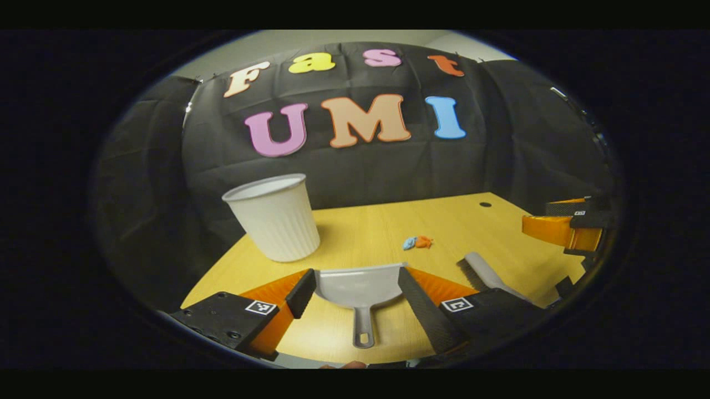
Query: Estimate depth: the spot at pixel (301,282). Use cm.
Result: 11 cm
Query: How much farther away does the spot at pixel (418,281) sit than the spot at pixel (428,311) in cm?
Result: 4 cm
Query: Quick sanity check: the spot at pixel (450,307) more than 3 cm out from the camera?
Result: yes
Query: The spot at pixel (297,303): less than 4.4 cm from camera?
Result: no
